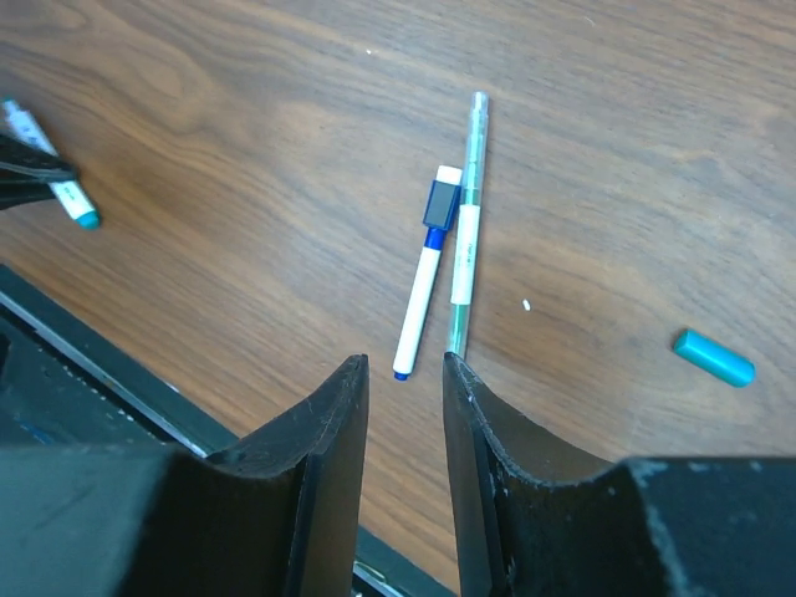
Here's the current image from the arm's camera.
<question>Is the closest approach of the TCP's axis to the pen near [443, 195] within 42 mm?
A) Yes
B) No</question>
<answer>A) Yes</answer>
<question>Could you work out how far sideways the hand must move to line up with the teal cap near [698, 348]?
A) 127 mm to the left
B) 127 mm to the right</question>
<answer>B) 127 mm to the right</answer>
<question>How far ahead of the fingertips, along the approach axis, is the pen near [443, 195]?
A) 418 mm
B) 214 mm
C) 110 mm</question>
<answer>C) 110 mm</answer>
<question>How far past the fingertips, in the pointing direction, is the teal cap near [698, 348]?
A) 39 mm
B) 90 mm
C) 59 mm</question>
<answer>A) 39 mm</answer>
